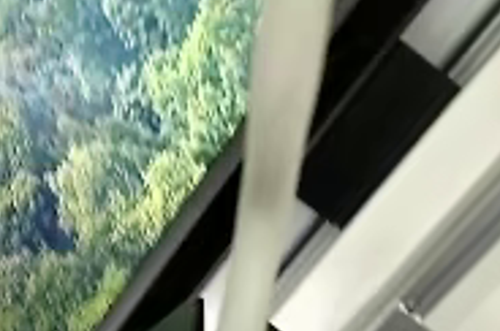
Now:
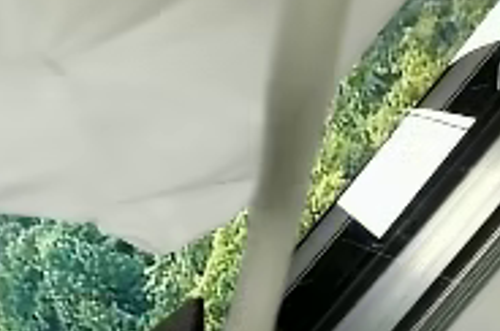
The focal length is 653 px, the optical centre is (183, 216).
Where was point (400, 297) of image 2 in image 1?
out of view
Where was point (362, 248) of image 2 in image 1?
out of view
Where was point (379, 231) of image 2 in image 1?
out of view
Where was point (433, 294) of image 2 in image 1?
out of view
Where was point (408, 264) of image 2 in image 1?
out of view
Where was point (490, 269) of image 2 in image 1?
out of view
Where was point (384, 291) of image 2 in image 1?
out of view
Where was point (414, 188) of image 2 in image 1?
out of view
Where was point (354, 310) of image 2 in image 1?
out of view
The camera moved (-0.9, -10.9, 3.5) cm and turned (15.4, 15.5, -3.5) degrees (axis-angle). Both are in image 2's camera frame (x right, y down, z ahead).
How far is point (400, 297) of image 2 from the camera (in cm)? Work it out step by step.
In image 1: out of view, so can't triangulate
Estimated depth ~ 37.3 cm
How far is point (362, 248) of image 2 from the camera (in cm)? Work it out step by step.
In image 1: out of view, so can't triangulate
Estimated depth ~ 37.5 cm
